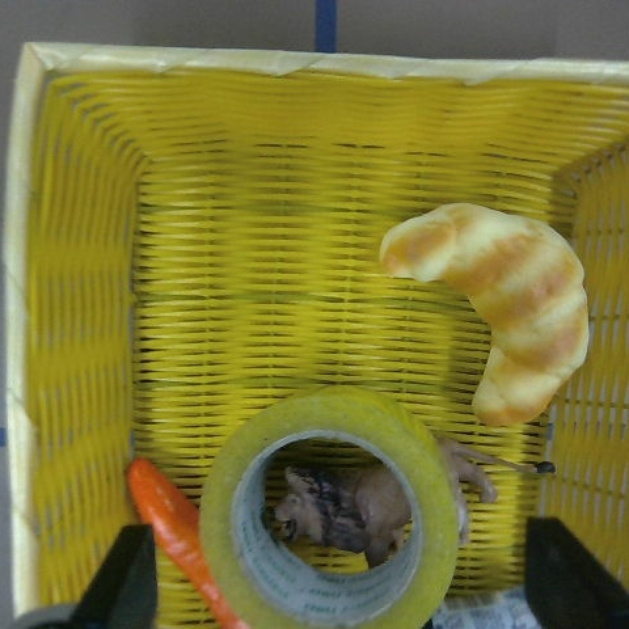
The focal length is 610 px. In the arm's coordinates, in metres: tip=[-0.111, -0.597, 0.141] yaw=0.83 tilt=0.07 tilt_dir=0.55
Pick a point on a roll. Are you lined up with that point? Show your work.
Roll: pixel (271, 589)
Going straight down, the gripper lands at: (305, 426)
Offset right in the image ≈ -0.017 m
Offset up in the image ≈ -0.072 m
Image right, in the arm's axes = (cos(yaw), sin(yaw)) = (cos(0.83), sin(0.83)) = (0.675, 0.738)
Image up, in the arm's axes = (-sin(yaw), cos(yaw)) = (-0.738, 0.675)
Move = offset right * image right + offset up * image up = -0.017 * (0.675, 0.738) + (-0.072) * (-0.738, 0.675) = (0.042, -0.061) m
Goal = tip + move = (-0.111, -0.597) + (0.042, -0.061) = (-0.069, -0.658) m
Length of the move = sqrt(0.042^2 + (-0.061)^2) = 0.074 m
Lined up (within 0.02 m)? 0.074 >= 0.02, so no
